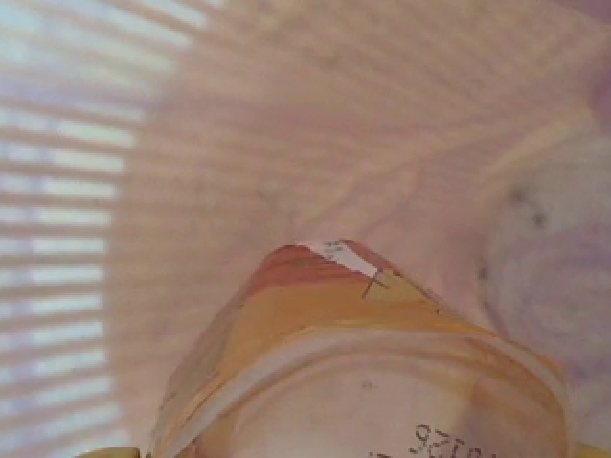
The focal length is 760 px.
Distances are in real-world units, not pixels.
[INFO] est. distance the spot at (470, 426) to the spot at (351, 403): 13mm
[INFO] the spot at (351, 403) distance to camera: 77mm
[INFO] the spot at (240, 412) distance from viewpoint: 79mm
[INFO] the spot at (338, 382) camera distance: 78mm
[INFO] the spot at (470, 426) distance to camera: 79mm
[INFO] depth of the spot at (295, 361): 81mm
